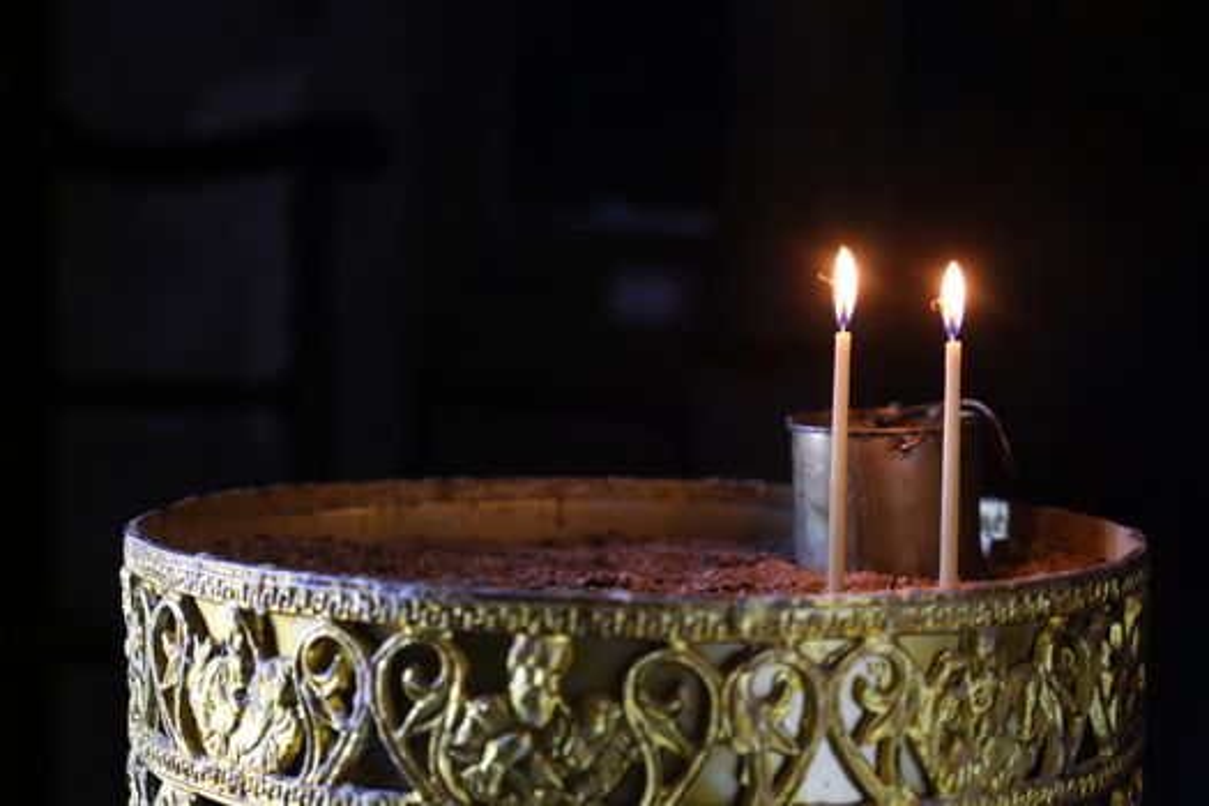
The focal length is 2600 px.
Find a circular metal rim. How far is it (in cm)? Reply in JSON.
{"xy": [609, 604], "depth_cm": 102.3}
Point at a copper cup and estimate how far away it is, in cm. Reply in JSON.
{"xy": [887, 489], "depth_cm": 120.7}
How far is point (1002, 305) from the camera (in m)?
1.595
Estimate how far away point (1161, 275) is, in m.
1.521
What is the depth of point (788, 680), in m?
1.037
